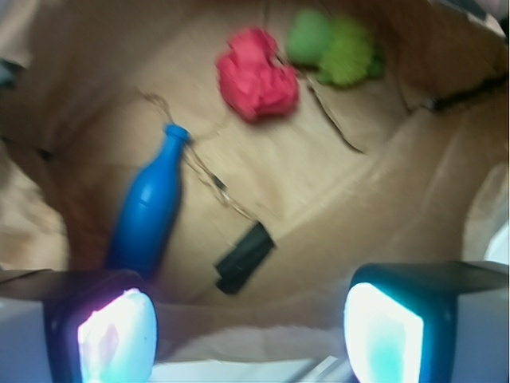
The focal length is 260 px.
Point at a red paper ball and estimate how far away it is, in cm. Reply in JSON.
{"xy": [257, 73], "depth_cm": 16.0}
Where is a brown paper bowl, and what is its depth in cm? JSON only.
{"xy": [374, 207], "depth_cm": 17.6}
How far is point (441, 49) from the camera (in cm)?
13.7
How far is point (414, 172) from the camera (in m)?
0.163
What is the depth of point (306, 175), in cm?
20.0
